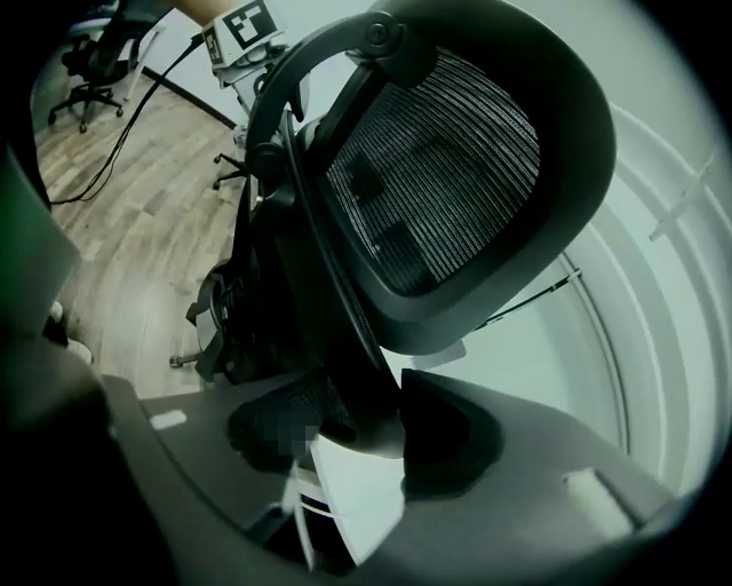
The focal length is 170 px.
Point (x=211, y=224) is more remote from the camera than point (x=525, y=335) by 22.0 centimetres.
